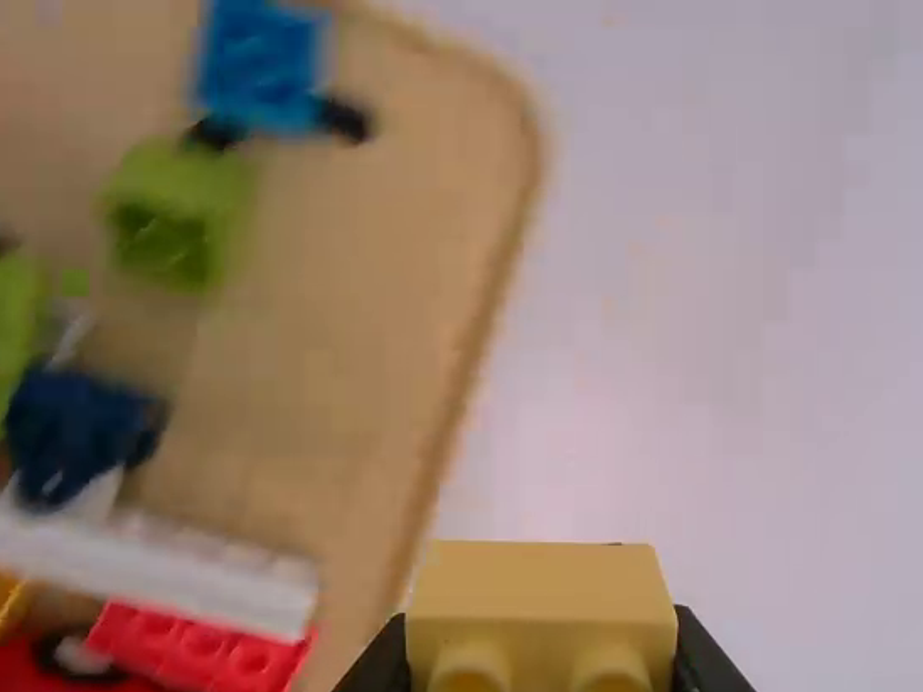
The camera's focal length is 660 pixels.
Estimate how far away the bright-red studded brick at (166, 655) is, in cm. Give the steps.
Actual size ≈ 6.4 cm
Opposite edges: (86, 641), (292, 678)
Size in the image = sqrt((292 - 86)^2 + (678 - 641)^2) = 209 px
Distance = focal length * actual size / size in the image = 660 * 6.4 / 209 = 20.2 cm
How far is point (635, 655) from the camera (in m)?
0.078
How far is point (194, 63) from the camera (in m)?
0.210
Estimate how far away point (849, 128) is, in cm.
26.0
